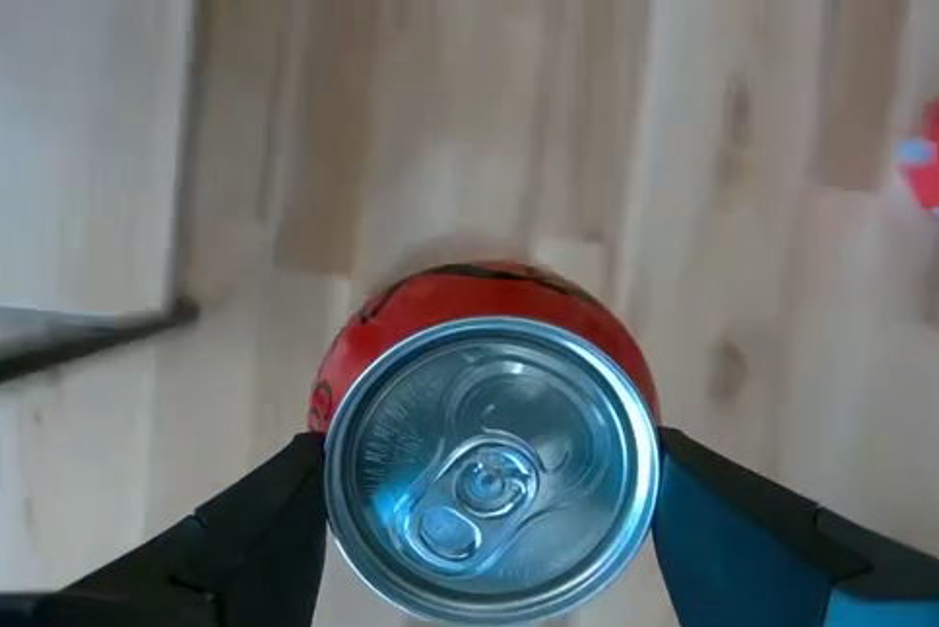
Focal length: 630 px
### Tell me the width of the can near (484, 408) in the real world. Report lengths in inches. Just the number.
1.9

### How much distance separates the camera from the can near (484, 408) (inches)? Just the number.
3.5

